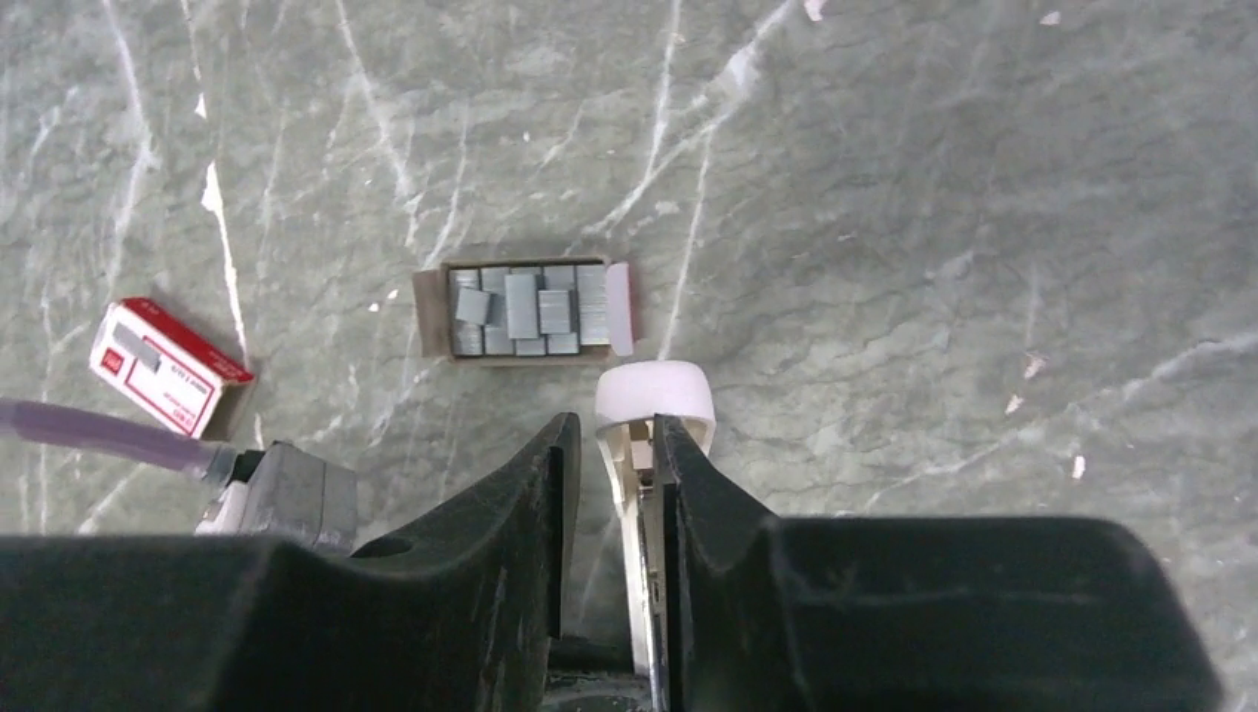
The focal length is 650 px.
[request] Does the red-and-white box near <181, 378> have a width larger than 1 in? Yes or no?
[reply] yes
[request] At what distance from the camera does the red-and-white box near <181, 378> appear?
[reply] 280 mm
